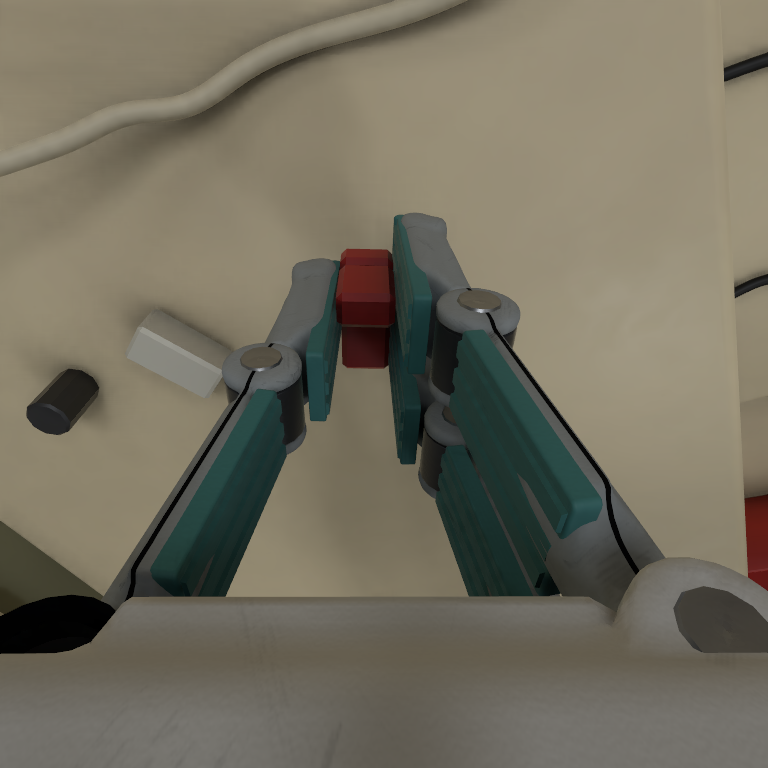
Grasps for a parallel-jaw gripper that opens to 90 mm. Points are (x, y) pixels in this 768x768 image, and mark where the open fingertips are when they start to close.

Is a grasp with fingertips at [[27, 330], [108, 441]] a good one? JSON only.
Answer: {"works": true}

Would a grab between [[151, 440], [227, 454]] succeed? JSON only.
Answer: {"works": false, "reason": "misses"}

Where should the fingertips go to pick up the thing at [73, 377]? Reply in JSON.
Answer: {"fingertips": [[29, 361], [115, 417]]}

